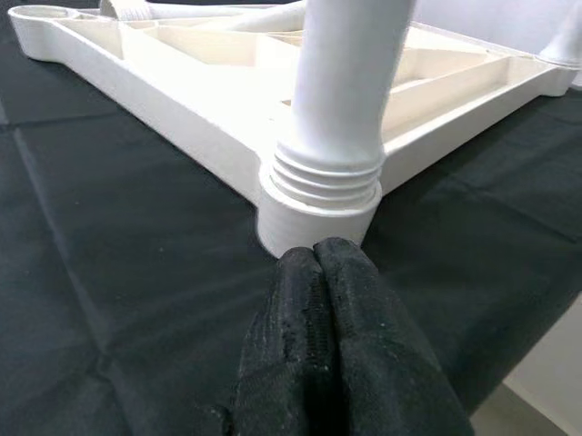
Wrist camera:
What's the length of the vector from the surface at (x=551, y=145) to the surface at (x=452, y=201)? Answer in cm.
16.4 cm
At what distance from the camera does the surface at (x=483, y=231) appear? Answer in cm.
21.7 cm
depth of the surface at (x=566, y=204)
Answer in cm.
25.2 cm
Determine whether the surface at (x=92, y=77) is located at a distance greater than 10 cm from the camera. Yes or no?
yes
